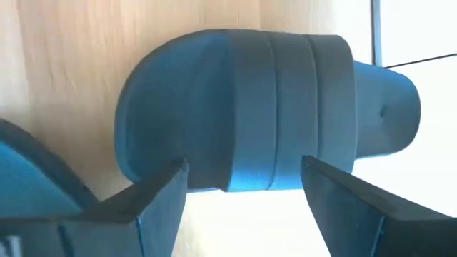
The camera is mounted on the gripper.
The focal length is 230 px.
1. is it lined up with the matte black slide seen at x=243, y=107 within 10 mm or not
nope
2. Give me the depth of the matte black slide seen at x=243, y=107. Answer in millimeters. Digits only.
112
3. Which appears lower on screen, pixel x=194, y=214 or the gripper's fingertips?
pixel x=194, y=214
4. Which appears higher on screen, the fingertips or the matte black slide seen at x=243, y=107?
the matte black slide seen at x=243, y=107
